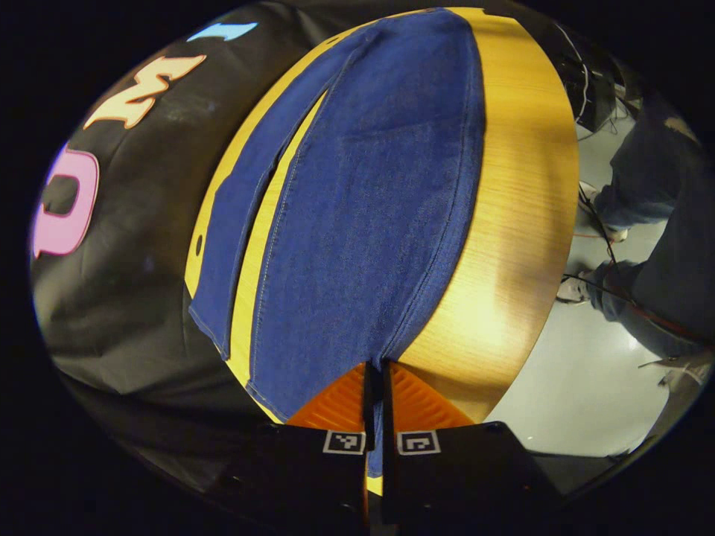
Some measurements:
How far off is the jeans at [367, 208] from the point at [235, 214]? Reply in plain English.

The actual distance between the point at [235, 214] and the jeans at [367, 208] is close to 250 mm.

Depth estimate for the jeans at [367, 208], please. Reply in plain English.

The camera's distance to the jeans at [367, 208] comes out to 158 mm.

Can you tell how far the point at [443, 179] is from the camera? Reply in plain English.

The camera's distance to the point at [443, 179] comes out to 123 mm.

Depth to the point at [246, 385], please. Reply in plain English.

The camera sees the point at [246, 385] at a depth of 258 mm.

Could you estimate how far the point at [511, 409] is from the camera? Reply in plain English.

Seen from the camera, the point at [511, 409] lies at a depth of 704 mm.

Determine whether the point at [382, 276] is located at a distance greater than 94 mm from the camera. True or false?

true

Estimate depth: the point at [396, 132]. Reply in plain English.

The depth of the point at [396, 132] is 150 mm.

